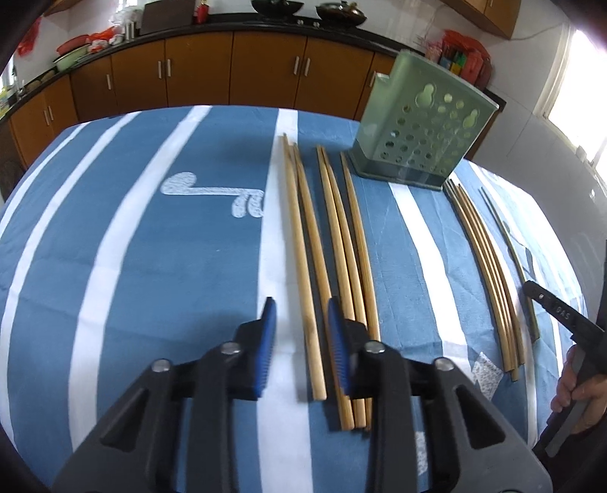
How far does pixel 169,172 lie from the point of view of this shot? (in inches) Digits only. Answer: 7.4
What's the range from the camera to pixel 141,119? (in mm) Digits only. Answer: 243
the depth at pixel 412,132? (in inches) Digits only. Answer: 7.4
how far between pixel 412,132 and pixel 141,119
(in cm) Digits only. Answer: 35.7
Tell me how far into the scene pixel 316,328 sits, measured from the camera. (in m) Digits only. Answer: 0.130
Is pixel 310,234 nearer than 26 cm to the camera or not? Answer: yes
